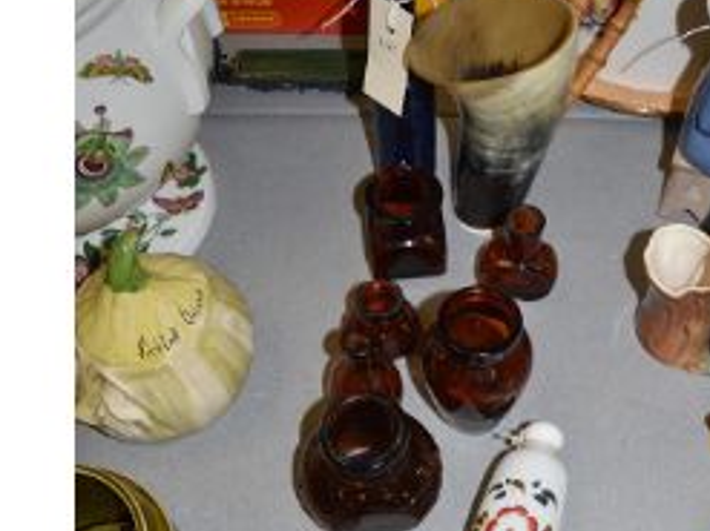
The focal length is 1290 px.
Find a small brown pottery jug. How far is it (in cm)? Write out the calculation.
Pixel: (679, 297)
Edge pixels: (676, 365), (682, 225)
Size in the image = sqrt((682 - 676)^2 + (365 - 225)^2) = 140 px
Actual size ≈ 9.1 cm
Depth = focal length * actual size / size in the image = 1290 * 9.1 / 140 = 83.8 cm
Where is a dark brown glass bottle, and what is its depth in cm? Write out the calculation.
Pixel: (369, 469)
Edge pixels: (297, 492), (438, 449)
Size in the image = sqrt((438 - 297)^2 + (492 - 449)^2) = 147 px
Actual size ≈ 8.9 cm
Depth = focal length * actual size / size in the image = 1290 * 8.9 / 147 = 78.1 cm
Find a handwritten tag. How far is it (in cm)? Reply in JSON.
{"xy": [386, 53], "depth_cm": 82.1}
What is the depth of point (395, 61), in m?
0.82
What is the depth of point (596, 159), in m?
0.98
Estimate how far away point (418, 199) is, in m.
0.89
